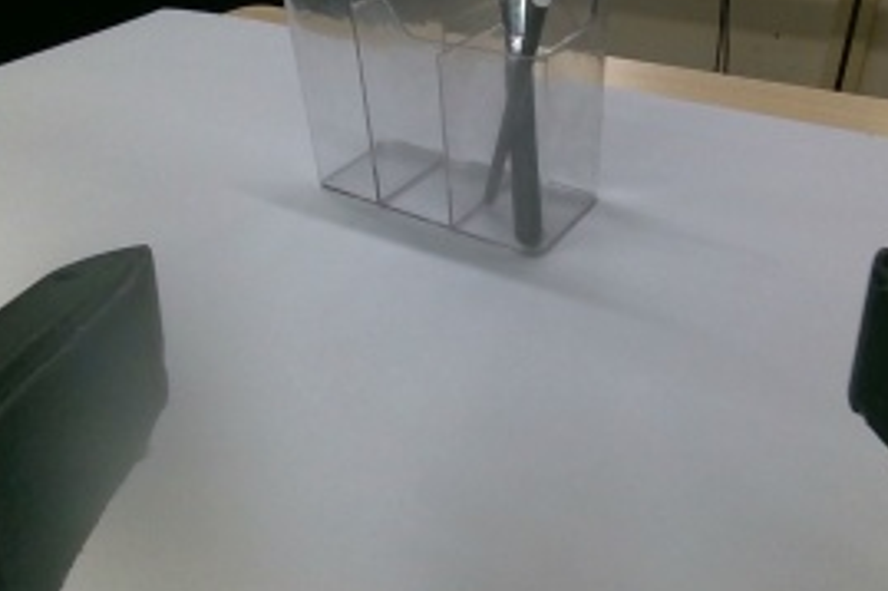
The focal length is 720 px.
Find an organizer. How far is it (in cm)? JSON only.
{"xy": [404, 90], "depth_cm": 28.8}
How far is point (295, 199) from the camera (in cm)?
34.8
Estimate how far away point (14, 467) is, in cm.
6.2
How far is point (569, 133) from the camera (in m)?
0.282
